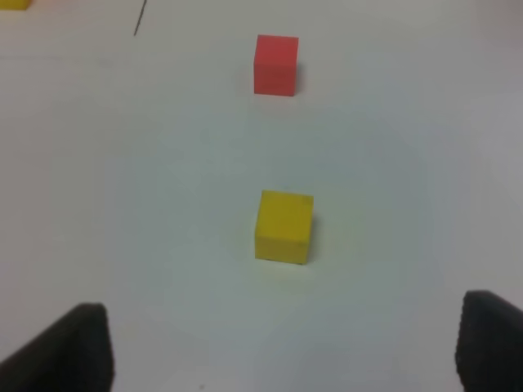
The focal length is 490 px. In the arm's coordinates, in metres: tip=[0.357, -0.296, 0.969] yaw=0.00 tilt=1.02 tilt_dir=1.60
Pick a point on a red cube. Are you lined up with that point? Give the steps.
Red cube: at (276, 64)
Going straight down, the gripper lands: below the image
Offset right in the image ≈ 0.005 m
Offset up in the image ≈ 0.331 m
Image right, in the arm's axes = (cos(yaw), sin(yaw)) = (cos(0.00), sin(0.00)) = (1.000, 0.000)
Image up, in the arm's axes = (-sin(yaw), cos(yaw)) = (0.000, 1.000)
Move = offset right × image right + offset up × image up = 0.005 × (1.000, 0.000) + 0.331 × (0.000, 1.000) = (0.005, 0.331) m
Goal = tip + move = (0.357, -0.296) + (0.005, 0.331) = (0.362, 0.035) m
Length of the move = √(0.005² + 0.331²) = 0.331 m
Lined up (within 0.02 m)? 0.331 ≥ 0.02, so no
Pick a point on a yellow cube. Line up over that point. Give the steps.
Yellow cube: at (284, 226)
Going straight down, the gripper lands: below the image
Offset right in the image ≈ 0.006 m
Offset up in the image ≈ 0.150 m
Image right, in the arm's axes = (cos(yaw), sin(yaw)) = (cos(0.00), sin(0.00)) = (1.000, 0.000)
Image up, in the arm's axes = (-sin(yaw), cos(yaw)) = (0.000, 1.000)
Move = offset right × image right + offset up × image up = 0.006 × (1.000, 0.000) + 0.150 × (0.000, 1.000) = (0.006, 0.150) m
Goal = tip + move = (0.357, -0.296) + (0.006, 0.150) = (0.363, -0.146) m
Length of the move = √(0.006² + 0.150²) = 0.150 m
Already lined up (within 0.02 m)? 0.150 ≥ 0.02, so no
